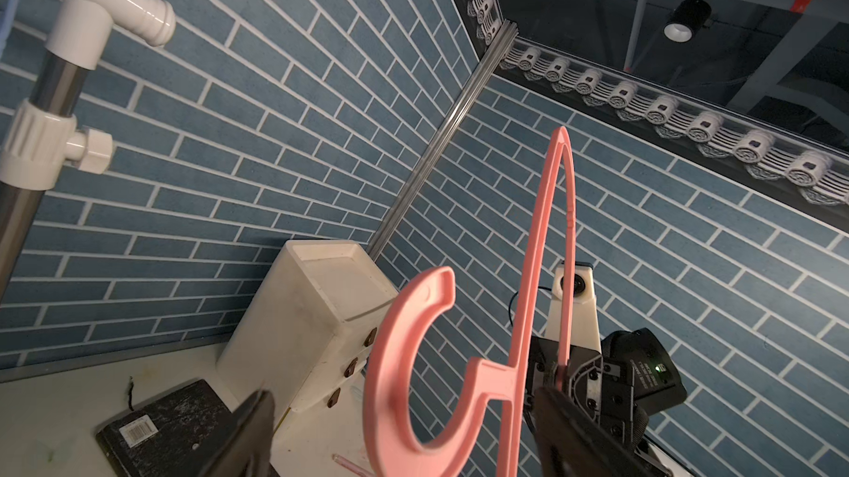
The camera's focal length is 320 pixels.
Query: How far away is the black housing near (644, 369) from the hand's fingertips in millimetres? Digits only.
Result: 335
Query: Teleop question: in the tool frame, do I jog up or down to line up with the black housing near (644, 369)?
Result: down
